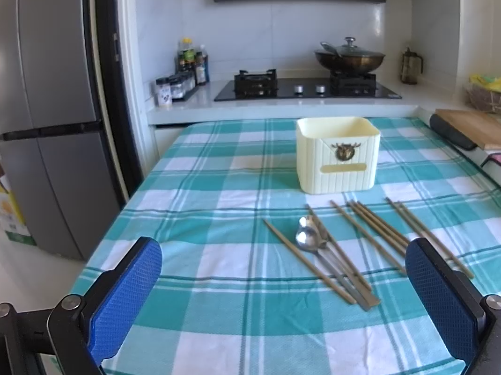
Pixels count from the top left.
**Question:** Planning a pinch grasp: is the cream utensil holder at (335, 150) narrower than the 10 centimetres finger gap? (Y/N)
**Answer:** N.

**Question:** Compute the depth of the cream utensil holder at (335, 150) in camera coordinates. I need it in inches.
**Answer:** Around 21.7 inches.

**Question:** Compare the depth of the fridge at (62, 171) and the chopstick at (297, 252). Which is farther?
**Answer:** The fridge is deeper.

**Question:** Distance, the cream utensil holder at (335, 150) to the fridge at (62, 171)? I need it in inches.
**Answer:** I get 46.8 inches.

